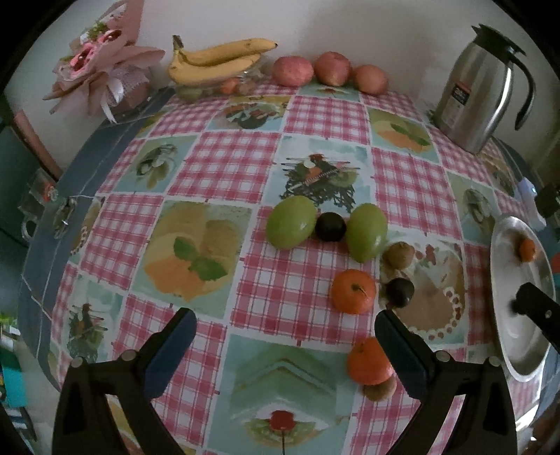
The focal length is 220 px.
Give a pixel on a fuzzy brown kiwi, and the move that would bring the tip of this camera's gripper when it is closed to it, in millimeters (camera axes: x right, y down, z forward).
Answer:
[400, 254], offset (106, -27, 45)

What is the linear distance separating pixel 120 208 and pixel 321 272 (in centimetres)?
27.9

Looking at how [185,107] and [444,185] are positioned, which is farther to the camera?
[185,107]

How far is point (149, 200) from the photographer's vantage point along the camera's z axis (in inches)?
9.32

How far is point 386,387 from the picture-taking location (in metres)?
0.130

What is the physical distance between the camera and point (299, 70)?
0.992 ft

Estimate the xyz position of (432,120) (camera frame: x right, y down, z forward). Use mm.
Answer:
(304, -257, 305)

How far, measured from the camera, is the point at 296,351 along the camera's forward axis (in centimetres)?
16.5

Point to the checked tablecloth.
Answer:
(224, 168)

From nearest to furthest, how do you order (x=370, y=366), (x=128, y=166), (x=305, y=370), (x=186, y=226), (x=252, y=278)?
1. (x=370, y=366)
2. (x=305, y=370)
3. (x=252, y=278)
4. (x=186, y=226)
5. (x=128, y=166)

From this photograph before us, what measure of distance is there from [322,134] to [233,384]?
31.3 centimetres

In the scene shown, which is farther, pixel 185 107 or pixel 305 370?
pixel 185 107

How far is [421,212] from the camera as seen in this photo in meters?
0.215

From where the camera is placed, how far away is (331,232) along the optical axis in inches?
7.47

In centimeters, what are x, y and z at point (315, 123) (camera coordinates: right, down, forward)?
(4.8, -18.3, 27.9)

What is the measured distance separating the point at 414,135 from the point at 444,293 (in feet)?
0.833

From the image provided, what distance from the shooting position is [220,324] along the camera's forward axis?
0.575 feet

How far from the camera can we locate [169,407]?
13.6 centimetres

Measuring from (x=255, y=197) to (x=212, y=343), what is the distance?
15.5 cm
